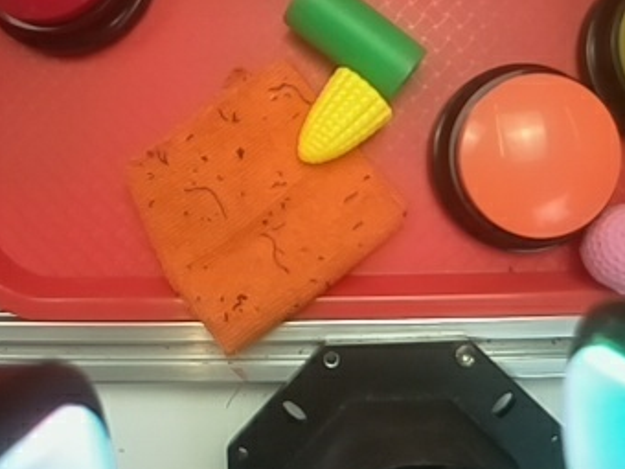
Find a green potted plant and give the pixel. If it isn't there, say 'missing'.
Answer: missing
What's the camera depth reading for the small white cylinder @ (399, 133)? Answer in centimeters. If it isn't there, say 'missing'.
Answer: missing
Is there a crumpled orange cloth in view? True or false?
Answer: True.
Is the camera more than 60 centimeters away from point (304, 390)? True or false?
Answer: False.
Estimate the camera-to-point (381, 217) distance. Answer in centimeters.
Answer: 27.5
